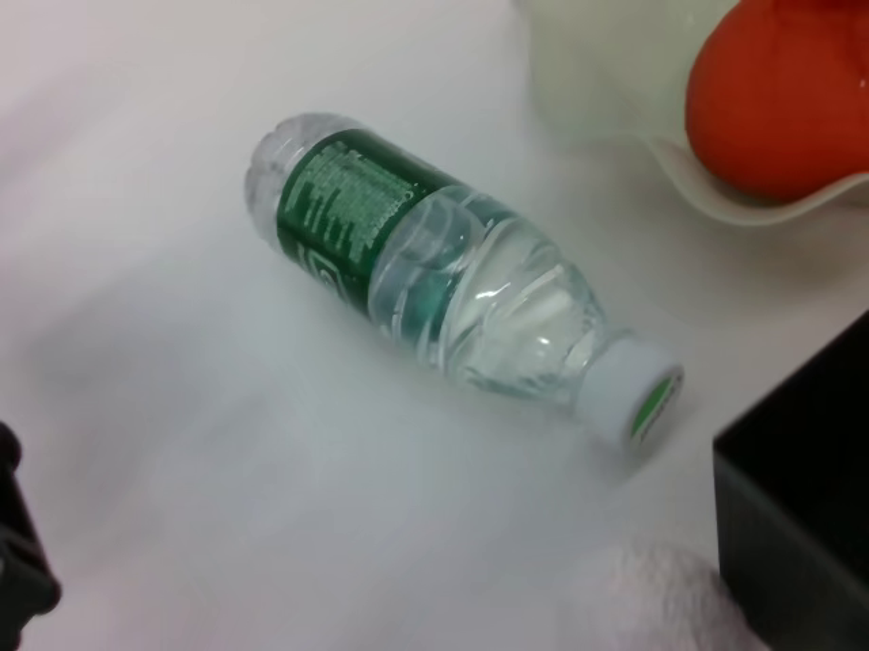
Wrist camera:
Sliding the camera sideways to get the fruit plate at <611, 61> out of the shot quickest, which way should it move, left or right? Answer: left
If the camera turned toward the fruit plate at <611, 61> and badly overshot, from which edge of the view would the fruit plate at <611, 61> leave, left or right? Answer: left
